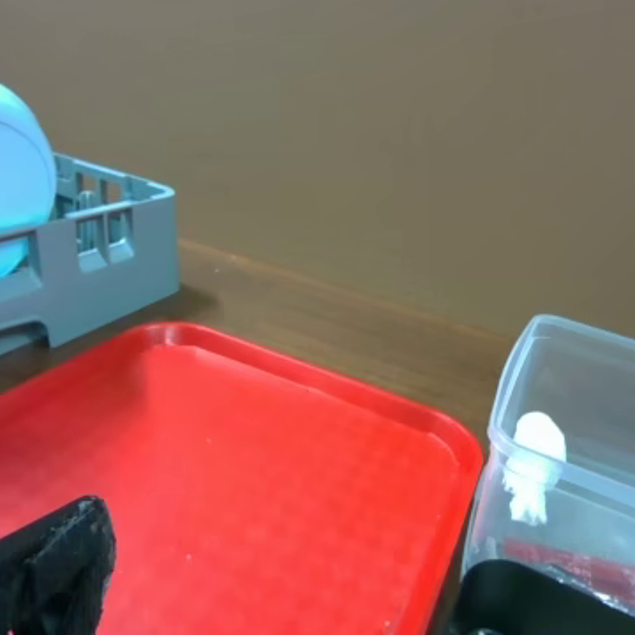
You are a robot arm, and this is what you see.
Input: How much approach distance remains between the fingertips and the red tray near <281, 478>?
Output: around 215 millimetres
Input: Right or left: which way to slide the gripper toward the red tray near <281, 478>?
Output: left
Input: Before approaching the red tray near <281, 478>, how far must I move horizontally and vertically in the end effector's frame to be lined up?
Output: 69 millimetres to the left, 174 millimetres down
